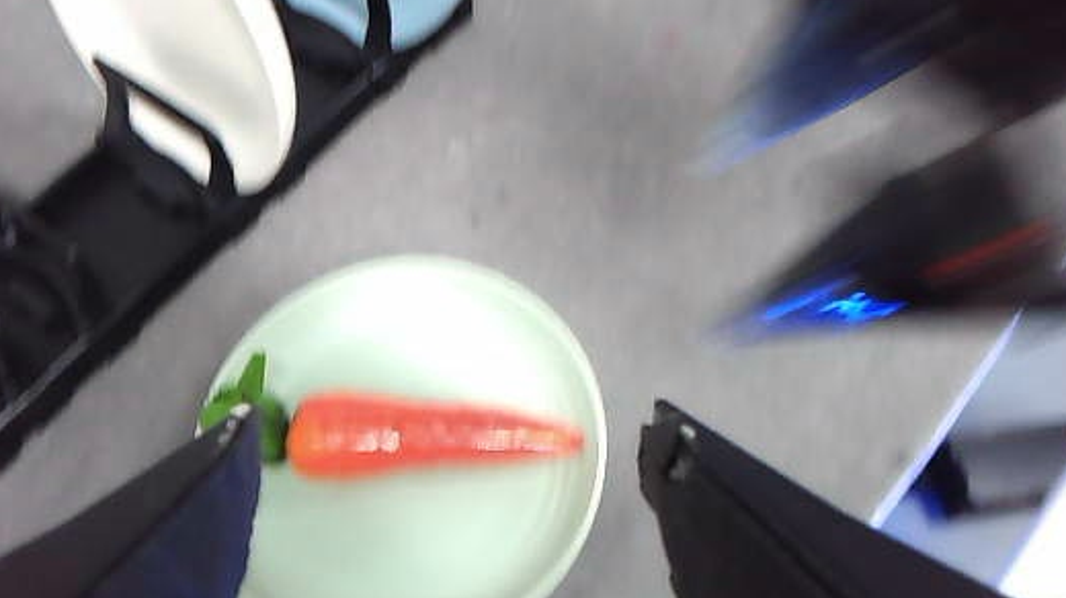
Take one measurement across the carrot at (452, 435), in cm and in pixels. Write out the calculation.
True size ≈ 14.3 cm
Edge pixels: (288, 435), (581, 435)
Size in pixels = 581 − 288 = 293 px
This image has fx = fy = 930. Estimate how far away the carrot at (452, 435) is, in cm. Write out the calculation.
Distance = focal length × true size ÷ size in pixels = 930 × 14.3 ÷ 293 = 45.4 cm
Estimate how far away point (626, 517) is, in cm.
44.5
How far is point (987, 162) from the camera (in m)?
0.239
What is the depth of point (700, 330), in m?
0.492
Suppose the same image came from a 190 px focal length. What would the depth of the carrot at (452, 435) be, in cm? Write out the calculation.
Distance = focal length × true size ÷ size in pixels = 190 × 14.3 ÷ 293 = 9.3 cm
